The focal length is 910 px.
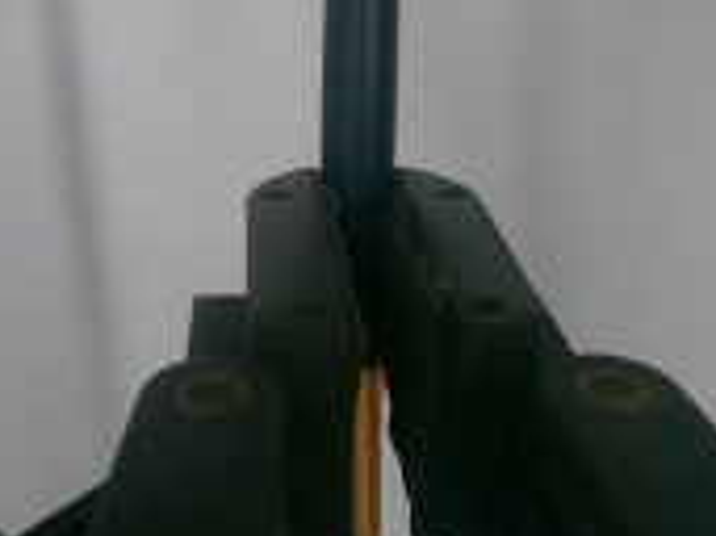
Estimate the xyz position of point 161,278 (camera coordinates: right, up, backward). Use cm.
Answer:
(-5.0, -0.3, -22.9)

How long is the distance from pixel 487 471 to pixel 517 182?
0.16 meters

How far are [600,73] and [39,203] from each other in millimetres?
143

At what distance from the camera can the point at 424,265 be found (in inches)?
3.29

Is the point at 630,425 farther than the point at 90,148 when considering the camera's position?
No

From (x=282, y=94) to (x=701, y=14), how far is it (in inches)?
4.09

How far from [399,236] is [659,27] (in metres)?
0.16

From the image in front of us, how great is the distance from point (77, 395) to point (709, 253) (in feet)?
0.54

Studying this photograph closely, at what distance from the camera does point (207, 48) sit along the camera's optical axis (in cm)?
21.9

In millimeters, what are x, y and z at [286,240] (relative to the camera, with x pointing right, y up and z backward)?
(-7, 3, -85)

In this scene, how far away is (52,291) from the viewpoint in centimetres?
22.8

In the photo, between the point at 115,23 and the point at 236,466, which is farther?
the point at 115,23

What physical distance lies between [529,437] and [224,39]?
6.56 inches

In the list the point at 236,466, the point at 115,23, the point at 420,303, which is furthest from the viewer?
the point at 115,23

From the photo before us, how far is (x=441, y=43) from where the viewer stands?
0.729 feet

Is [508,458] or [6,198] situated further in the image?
[6,198]

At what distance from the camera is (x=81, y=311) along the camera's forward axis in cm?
22.9

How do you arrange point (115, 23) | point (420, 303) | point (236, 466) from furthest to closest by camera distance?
point (115, 23) → point (420, 303) → point (236, 466)

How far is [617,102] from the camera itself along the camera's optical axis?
0.23 m

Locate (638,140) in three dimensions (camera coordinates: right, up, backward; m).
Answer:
(0.069, 0.032, -0.230)

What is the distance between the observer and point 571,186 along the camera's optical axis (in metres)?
0.23

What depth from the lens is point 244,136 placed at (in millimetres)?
224

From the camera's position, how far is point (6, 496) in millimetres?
237
